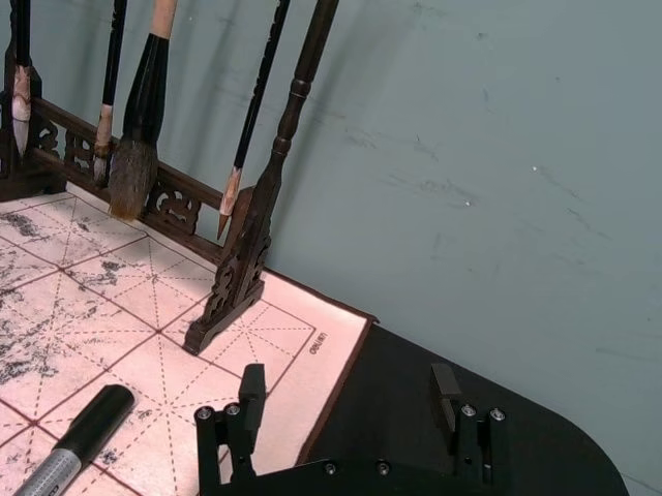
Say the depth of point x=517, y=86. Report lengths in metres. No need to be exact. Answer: roughly 0.33 metres
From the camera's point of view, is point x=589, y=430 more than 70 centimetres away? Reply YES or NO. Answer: NO
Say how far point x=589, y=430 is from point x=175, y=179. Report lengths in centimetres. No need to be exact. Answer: roughly 47 centimetres
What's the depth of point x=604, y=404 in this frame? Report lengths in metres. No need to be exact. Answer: roughly 0.40 metres
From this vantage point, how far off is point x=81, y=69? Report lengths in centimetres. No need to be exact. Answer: roughly 45 centimetres
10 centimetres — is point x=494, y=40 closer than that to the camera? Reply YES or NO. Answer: NO
